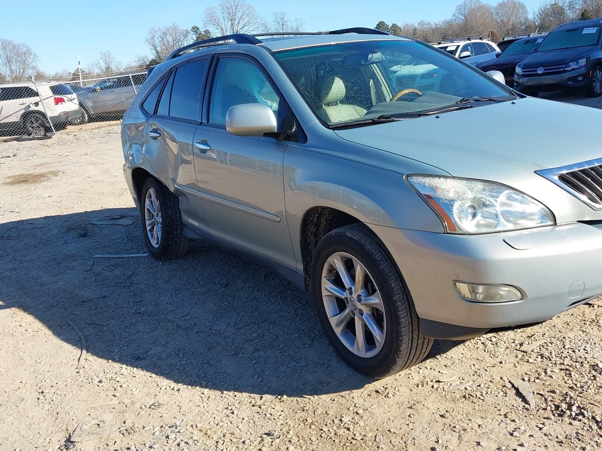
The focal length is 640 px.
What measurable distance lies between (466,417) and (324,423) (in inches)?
26.3

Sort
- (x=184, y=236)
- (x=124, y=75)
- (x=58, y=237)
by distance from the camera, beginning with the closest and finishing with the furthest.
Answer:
(x=184, y=236) → (x=58, y=237) → (x=124, y=75)

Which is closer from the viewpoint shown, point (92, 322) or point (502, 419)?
point (502, 419)

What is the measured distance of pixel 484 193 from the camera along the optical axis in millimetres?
2792

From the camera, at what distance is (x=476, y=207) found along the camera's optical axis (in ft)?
9.12

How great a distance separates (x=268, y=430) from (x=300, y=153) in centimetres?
149

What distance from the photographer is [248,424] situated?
3.14 meters

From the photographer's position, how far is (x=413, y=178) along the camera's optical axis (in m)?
2.92

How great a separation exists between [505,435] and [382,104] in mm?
2050

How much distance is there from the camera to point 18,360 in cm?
415

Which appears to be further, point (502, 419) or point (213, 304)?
point (213, 304)

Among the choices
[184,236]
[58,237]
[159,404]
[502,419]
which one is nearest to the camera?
[502,419]

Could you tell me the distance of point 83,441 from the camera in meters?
3.17

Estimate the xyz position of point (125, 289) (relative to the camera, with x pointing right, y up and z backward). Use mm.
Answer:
(-1405, -512, -5234)

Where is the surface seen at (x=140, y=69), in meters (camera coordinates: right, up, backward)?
(-8.81, 8.58, -35.49)

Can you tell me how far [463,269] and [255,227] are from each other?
5.65 feet

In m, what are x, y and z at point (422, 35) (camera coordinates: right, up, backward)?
(13.31, 20.90, -69.13)

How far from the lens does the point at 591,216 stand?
2.83 metres

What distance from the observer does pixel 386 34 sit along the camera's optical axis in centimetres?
468

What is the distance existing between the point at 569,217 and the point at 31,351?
11.1 feet

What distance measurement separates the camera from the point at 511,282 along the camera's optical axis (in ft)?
8.81

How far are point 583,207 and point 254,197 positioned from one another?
1.98 meters

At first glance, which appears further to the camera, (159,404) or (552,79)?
(552,79)
